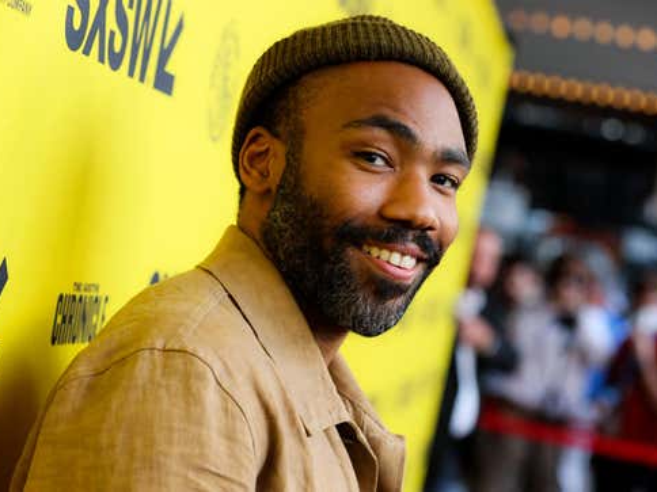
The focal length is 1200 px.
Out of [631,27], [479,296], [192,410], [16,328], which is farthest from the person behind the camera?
[631,27]

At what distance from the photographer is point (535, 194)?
14.3 metres

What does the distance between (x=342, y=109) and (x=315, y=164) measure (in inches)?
3.5

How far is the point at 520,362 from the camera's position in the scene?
6618 millimetres

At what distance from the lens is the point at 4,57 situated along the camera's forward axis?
4.65ft

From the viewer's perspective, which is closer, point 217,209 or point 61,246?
point 61,246

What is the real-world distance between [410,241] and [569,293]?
17.3ft

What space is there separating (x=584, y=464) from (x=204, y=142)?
5.43 meters

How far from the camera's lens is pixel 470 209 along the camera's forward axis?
523 cm

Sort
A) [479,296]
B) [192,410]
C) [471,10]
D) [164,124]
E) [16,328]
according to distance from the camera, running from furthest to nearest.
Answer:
[479,296]
[471,10]
[164,124]
[16,328]
[192,410]

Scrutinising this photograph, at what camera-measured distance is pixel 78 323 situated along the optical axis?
1818 millimetres

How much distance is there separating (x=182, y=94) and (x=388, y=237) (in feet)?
1.71

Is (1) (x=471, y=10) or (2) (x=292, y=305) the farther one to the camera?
(1) (x=471, y=10)

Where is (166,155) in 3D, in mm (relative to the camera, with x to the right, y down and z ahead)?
(-264, -148, 1946)

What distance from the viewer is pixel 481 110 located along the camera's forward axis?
4.62m

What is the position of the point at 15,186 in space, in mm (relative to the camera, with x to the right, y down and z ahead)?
(-395, -75, 1512)

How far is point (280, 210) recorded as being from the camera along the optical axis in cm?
170

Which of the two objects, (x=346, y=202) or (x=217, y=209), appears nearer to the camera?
(x=346, y=202)

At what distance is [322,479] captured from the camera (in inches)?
59.0

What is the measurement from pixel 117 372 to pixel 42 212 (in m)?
0.34

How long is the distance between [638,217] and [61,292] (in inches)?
518

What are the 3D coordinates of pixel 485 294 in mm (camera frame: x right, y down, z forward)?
(900, 281, 6869)

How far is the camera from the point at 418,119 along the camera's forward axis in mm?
1672
